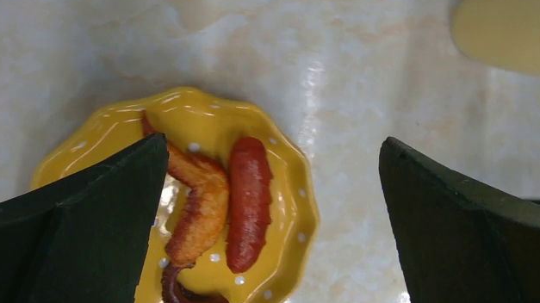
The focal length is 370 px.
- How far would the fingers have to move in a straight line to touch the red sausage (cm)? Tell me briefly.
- That's about 10.8 centimeters.
